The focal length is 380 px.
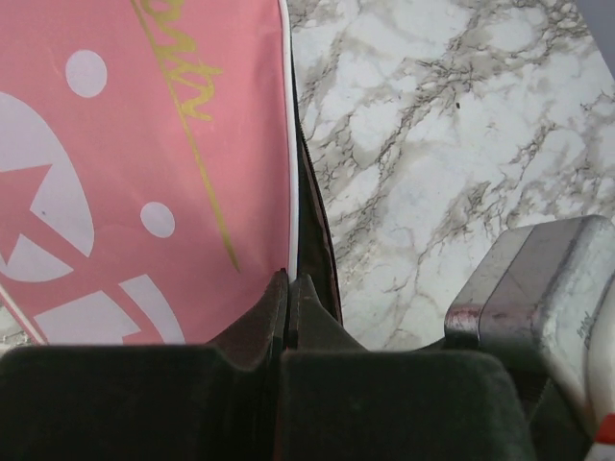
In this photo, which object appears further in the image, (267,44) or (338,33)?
(338,33)

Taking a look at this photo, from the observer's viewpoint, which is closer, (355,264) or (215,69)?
(215,69)

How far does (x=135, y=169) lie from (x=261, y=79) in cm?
9.1

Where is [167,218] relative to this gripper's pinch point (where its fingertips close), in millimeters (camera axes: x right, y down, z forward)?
(-74, -28, 64)

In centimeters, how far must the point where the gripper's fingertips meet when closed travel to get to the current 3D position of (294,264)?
0.7

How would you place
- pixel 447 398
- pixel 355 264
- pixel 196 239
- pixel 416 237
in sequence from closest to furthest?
pixel 447 398 → pixel 196 239 → pixel 355 264 → pixel 416 237

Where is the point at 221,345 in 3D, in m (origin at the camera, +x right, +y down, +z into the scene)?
(-0.019, 0.023, 0.080)

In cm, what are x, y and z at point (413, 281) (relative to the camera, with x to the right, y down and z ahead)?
(10.3, 4.7, 37.4)

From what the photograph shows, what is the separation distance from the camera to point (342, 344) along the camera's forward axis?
81 mm

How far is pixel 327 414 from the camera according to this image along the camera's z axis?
31 millimetres

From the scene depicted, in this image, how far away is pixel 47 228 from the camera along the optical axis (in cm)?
22.4

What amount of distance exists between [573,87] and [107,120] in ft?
1.818

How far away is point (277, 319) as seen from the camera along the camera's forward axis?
0.318 ft

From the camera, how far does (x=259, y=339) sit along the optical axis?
0.083m

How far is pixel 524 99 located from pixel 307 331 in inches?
19.20

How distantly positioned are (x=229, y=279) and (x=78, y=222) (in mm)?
103

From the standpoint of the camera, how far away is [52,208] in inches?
8.74

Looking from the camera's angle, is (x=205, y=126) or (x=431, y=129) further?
(x=431, y=129)

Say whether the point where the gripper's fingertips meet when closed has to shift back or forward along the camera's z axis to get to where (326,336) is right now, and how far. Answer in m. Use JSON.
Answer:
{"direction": "back", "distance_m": 0.064}

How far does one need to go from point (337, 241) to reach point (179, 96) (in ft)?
0.636

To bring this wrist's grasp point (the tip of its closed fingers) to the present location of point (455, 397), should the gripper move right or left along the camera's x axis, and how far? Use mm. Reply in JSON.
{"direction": "right", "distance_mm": 19}

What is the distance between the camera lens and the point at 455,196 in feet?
1.318

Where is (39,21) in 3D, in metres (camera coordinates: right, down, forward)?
(-0.148, -0.117, 0.204)

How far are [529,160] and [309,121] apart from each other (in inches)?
11.17

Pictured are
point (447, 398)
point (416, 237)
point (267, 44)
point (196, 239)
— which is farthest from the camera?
point (416, 237)

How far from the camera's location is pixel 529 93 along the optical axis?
459 mm

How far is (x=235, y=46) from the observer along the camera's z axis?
18.5 cm
